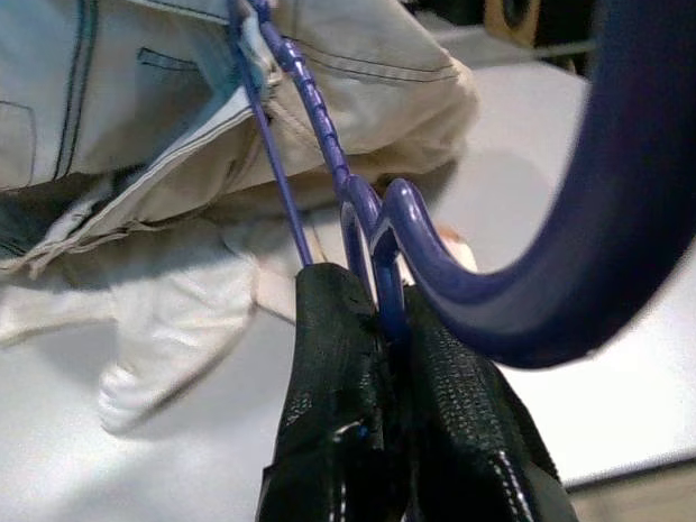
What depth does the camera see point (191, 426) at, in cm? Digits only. 22.8
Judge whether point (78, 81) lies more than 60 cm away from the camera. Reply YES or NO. NO
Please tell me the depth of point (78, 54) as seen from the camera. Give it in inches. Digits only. 9.2
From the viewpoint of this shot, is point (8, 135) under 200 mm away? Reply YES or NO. NO
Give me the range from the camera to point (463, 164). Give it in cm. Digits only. 44.9
